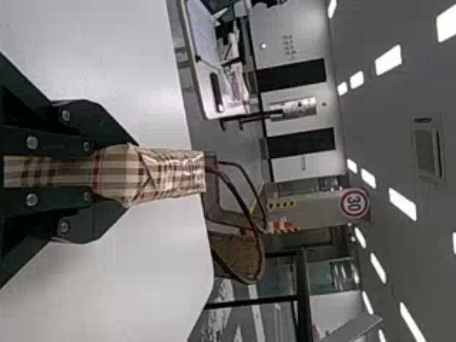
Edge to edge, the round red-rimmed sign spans 0.4 meters.
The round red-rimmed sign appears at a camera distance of 4.8 meters.
